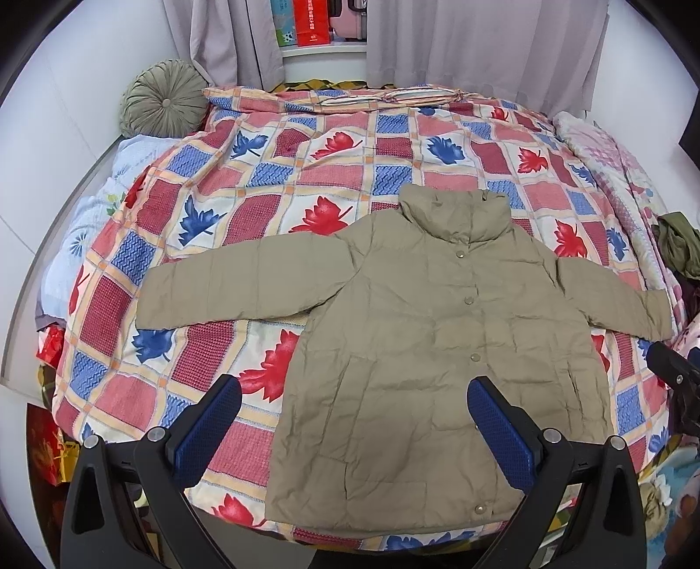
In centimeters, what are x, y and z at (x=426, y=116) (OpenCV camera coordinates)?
(23.0, -57.1, 68.1)

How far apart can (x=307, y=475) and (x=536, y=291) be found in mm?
488

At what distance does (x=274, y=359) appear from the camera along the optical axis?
41.1 centimetres

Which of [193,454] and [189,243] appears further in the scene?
[189,243]

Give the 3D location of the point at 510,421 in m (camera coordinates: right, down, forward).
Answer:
(0.053, 0.041, 0.073)

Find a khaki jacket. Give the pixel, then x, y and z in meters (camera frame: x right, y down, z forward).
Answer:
[420, 350], at (0.099, 0.075, 0.380)

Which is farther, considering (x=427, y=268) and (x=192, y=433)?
(x=427, y=268)

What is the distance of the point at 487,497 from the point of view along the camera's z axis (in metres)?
0.252

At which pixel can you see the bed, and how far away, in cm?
[271,184], 55.9 cm

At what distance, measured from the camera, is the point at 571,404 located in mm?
314

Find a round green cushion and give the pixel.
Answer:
(164,99)

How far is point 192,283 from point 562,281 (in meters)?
0.727

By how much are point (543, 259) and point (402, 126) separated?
0.535 metres

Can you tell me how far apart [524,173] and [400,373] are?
2.187ft

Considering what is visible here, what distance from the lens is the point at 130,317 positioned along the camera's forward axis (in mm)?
420

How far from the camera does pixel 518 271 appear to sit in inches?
17.57

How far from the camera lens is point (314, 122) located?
0.667 meters

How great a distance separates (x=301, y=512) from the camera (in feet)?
0.846

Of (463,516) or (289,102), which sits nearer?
(463,516)

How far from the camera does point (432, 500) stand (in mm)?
263
